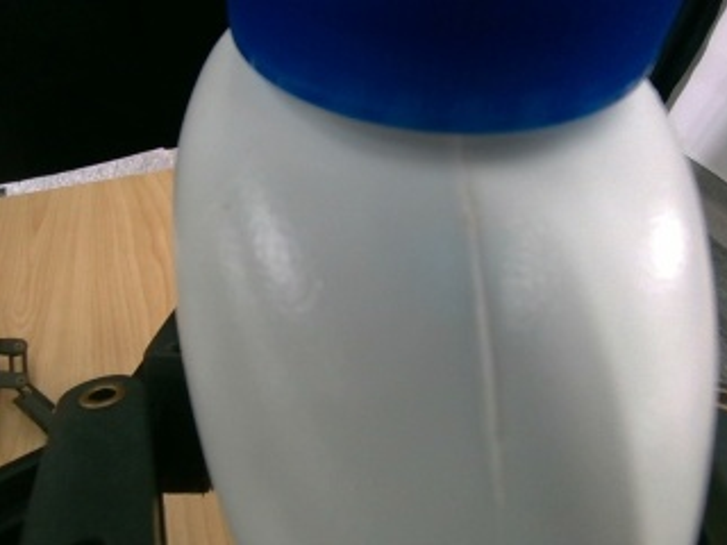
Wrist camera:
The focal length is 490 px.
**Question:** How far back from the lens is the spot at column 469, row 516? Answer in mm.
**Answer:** Roughly 55 millimetres.

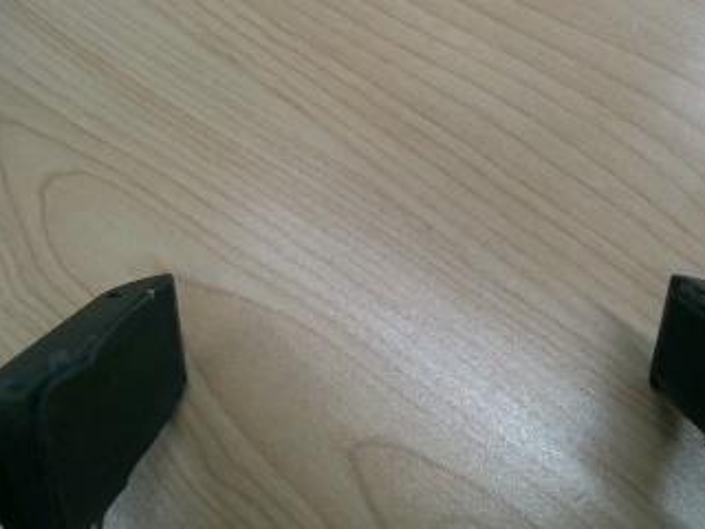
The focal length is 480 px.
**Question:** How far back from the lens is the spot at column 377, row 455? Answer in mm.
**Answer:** Roughly 90 millimetres.

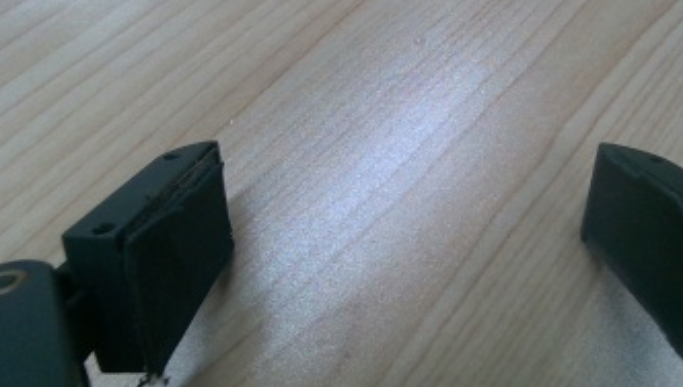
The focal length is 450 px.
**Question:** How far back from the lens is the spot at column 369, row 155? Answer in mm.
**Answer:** Roughly 110 millimetres.

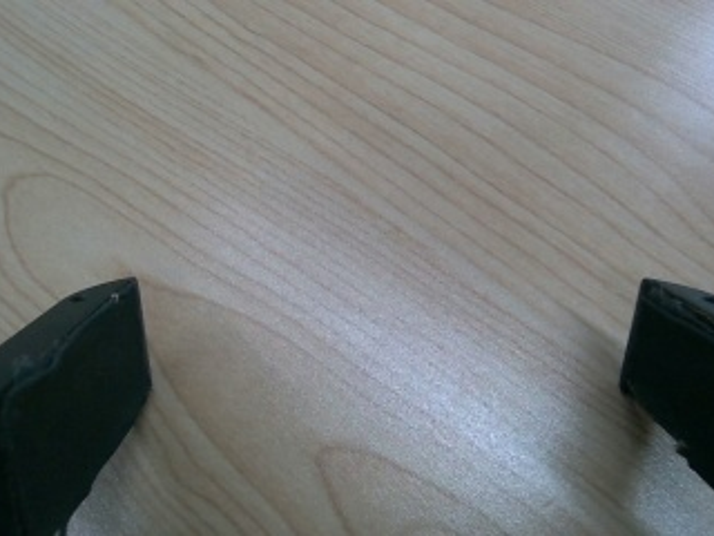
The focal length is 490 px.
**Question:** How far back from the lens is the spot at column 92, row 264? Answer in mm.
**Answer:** Roughly 105 millimetres.

